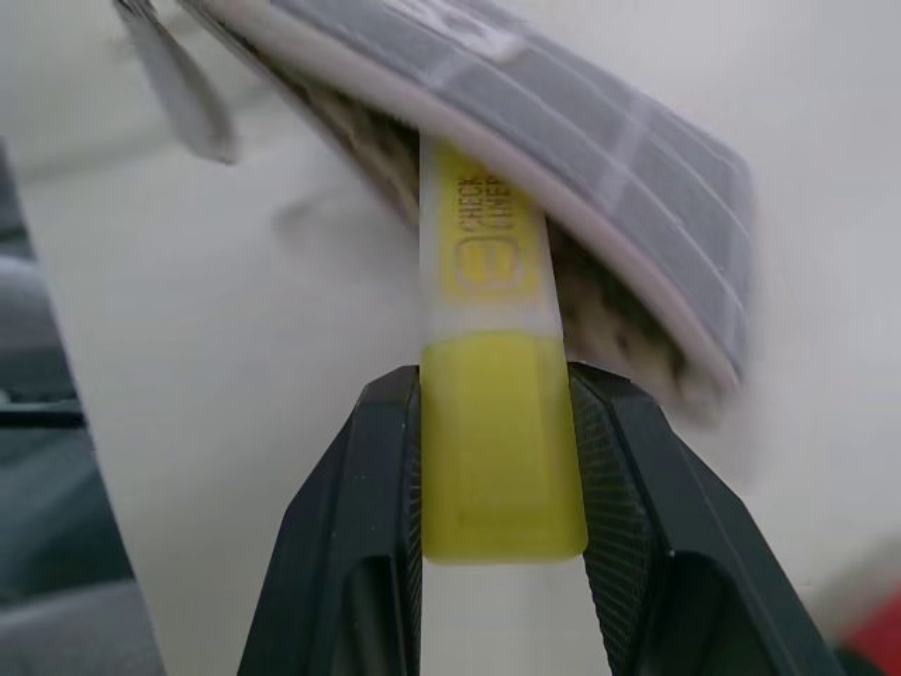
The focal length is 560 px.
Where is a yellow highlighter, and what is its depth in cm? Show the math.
Location: (493, 380)
Edge pixels: (422, 353), (563, 352)
Apparent span = √((563 − 422)² + (353 − 352)²) = 141 px
Actual span ≈ 2.3 cm
Distance = focal length × actual span ÷ apparent span = 560 × 2.3 ÷ 141 = 9.1 cm
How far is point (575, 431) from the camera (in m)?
0.085
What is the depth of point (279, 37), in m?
0.097
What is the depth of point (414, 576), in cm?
6.5
